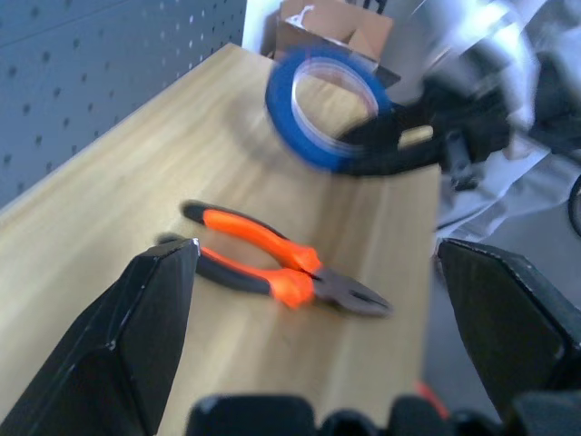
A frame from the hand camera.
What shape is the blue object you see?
It is a round ring with an open center.
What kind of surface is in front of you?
It is a light wooden tabletop.
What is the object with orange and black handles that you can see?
A pair of pliers.
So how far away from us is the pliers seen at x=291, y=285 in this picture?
22.7 centimetres
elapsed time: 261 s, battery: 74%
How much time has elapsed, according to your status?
261 s
